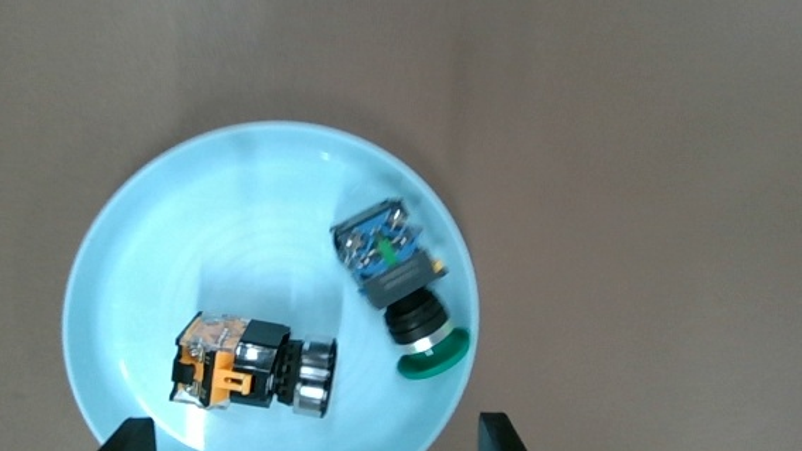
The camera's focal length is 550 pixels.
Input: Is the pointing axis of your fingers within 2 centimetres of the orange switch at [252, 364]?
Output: no
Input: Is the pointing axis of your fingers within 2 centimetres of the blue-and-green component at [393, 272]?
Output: no
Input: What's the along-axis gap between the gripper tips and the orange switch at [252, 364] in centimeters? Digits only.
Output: 6
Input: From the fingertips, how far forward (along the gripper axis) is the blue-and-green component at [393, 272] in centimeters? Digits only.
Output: 8
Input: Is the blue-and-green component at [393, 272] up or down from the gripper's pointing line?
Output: up
